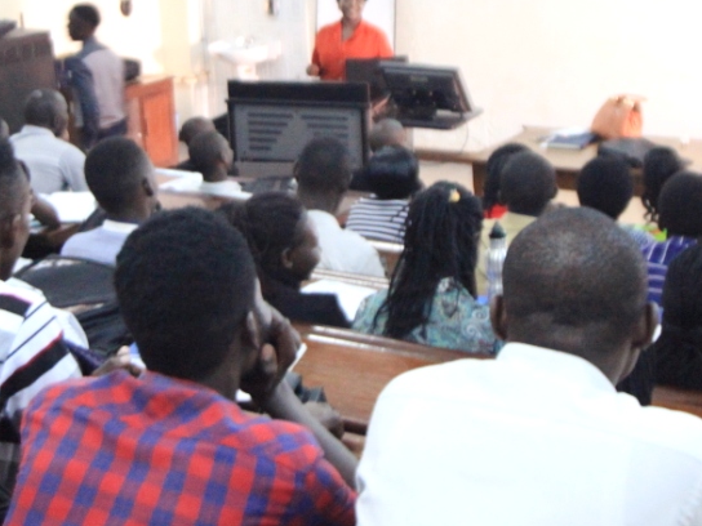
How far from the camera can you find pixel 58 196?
14.4 ft

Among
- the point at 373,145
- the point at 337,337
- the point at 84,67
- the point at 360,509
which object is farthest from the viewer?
the point at 84,67

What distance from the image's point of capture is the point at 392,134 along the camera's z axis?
581cm

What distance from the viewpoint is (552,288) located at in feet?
5.24

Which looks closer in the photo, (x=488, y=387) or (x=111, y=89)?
(x=488, y=387)

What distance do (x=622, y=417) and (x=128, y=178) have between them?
7.22 feet

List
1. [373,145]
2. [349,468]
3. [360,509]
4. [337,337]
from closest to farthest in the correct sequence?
[360,509], [349,468], [337,337], [373,145]

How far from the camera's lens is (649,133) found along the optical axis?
321 inches

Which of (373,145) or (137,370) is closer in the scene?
(137,370)

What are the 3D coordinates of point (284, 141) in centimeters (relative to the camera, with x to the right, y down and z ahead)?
(-25, -46, 538)

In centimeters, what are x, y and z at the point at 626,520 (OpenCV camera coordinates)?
(26, 24, 136)

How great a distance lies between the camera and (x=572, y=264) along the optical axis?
1.60m

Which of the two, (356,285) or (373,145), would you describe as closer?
(356,285)

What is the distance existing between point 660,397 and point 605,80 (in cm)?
595

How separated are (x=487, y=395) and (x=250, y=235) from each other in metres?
1.59

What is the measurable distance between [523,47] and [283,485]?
23.3 feet

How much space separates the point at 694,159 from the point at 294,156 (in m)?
2.36

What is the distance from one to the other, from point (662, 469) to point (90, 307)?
162 centimetres

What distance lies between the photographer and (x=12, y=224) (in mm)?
2416

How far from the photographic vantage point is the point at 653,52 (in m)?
8.03

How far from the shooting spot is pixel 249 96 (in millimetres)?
5345

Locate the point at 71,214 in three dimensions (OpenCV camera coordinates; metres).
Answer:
(-0.83, -0.14, 4.18)

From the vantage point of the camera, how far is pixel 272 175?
5.42 metres
